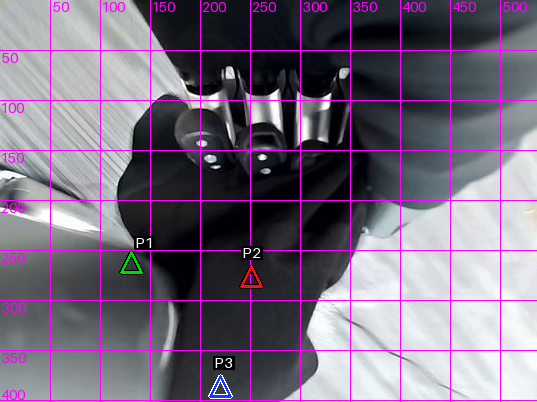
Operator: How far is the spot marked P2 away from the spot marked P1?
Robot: 10.5 cm.
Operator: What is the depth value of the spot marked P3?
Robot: 11.1 cm.
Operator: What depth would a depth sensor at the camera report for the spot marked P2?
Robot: 10.7 cm.
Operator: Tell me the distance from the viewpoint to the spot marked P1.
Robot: 16.8 cm.
